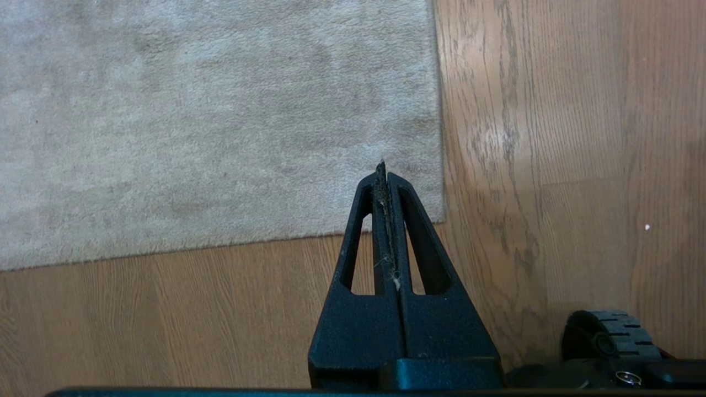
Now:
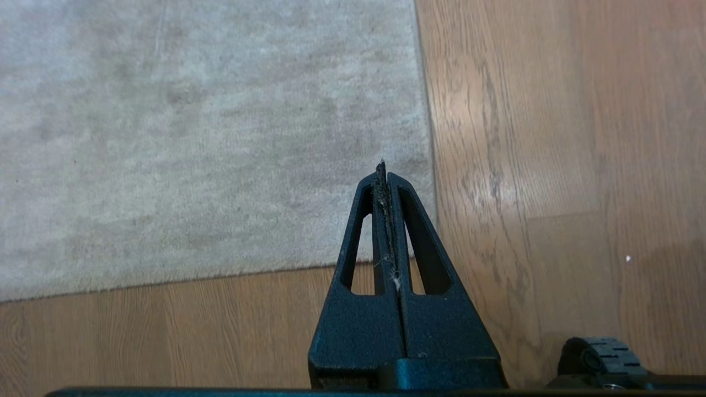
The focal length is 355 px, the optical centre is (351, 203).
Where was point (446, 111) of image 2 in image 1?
[458, 60]
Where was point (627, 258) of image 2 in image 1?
[647, 227]
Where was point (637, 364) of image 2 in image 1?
[650, 342]
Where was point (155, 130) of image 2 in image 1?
[124, 84]
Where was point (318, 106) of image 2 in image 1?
[310, 55]
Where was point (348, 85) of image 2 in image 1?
[345, 29]
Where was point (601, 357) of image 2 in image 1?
[611, 336]
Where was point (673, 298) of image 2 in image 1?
[689, 268]
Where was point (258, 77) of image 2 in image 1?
[239, 19]
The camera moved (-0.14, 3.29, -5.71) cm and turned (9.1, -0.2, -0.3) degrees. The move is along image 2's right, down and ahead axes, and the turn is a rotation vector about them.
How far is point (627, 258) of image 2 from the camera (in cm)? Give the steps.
Match in image 1: (647, 227)
Lens distortion: small
With the camera's turn undone = (647, 227) rotated by (-9.1, 0.2, 0.3) degrees = (656, 287)
Disparity in x = 656 − 627 = 29 px
Pixels from centre = 656 − 351 = 305 px
Depth = (focal length × move right − pixels from centre × move ahead) ÷ disparity = (355 × (-0.14) − 305 × (-5.71)) ÷ 29 = (-49.7 − (-1741.55)) ÷ 29 = 1691.85 ÷ 29 = 58.3 cm
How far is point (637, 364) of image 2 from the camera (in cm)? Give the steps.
Match in image 1: (650, 342)
Lens distortion: small
With the camera's turn undone = (650, 342) rotated by (-9.1, 0.2, 0.3) degrees = (676, 414)
Disparity in y = 414 − 364 = 50 px
Pixels from centre = 414 − 203 = 211 px
Depth = (focal length × move down − pixels from centre × move ahead) ÷ disparity = (355 × 3.29 − 211 × (-5.71)) ÷ 50 = (1167.95 − (-1204.81)) ÷ 50 = 2372.76 ÷ 50 = 47.5 cm
